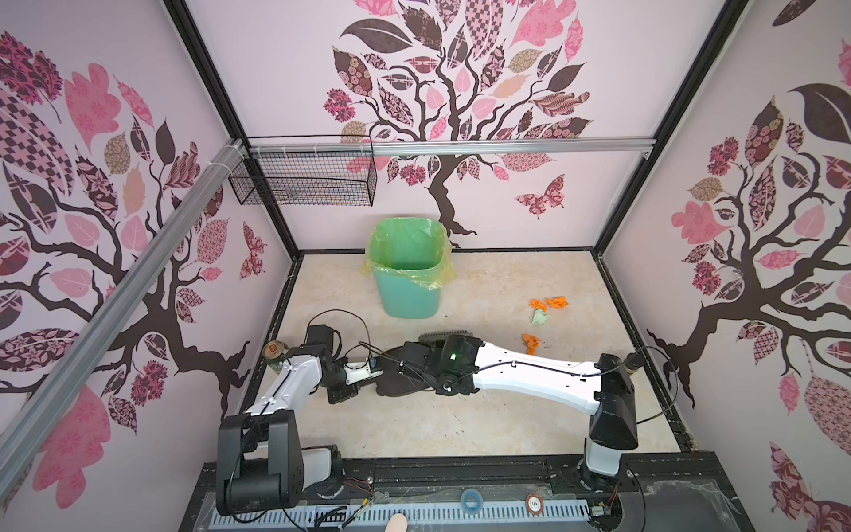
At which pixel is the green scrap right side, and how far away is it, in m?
(539, 317), 1.032 m
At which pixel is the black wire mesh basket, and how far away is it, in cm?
(278, 170), 95.4 cm
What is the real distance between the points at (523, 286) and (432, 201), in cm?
43.7
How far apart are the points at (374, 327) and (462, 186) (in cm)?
54.7
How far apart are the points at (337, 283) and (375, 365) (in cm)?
46.4
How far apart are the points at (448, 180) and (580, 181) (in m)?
0.447
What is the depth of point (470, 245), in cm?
124.8
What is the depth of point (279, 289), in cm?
117.2
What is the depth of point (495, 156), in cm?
99.7
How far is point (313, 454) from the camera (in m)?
0.597
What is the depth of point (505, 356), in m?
0.500
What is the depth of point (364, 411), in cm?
86.5
